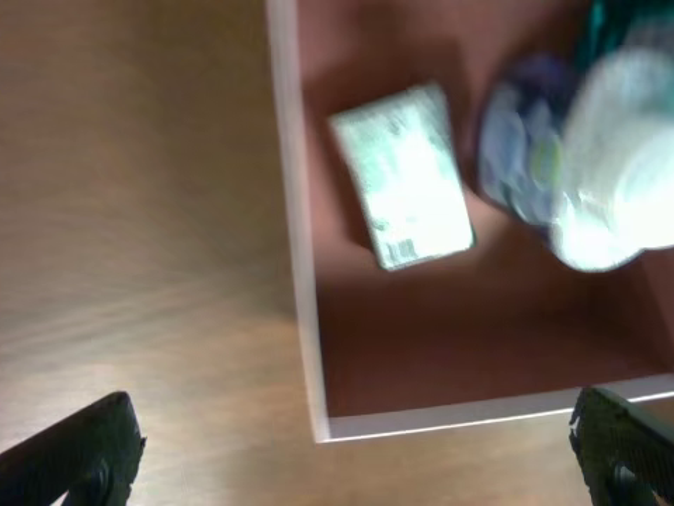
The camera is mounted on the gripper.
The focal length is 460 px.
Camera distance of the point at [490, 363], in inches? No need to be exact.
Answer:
10 inches
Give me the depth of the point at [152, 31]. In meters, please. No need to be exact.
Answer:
0.23 meters
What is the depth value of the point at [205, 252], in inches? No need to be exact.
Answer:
11 inches
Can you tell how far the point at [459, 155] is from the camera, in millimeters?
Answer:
256 millimeters
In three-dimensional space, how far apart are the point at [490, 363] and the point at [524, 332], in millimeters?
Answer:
41 millimeters
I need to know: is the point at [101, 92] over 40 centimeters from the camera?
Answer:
no
